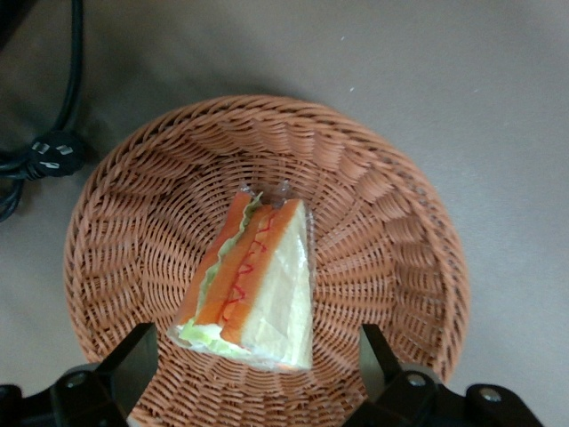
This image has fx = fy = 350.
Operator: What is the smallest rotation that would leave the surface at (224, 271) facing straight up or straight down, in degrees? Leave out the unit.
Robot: 69
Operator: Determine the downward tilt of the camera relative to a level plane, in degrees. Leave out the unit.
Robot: 75
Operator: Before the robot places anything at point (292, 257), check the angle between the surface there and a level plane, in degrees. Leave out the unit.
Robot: 70
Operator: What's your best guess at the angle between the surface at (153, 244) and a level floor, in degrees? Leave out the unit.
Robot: 5
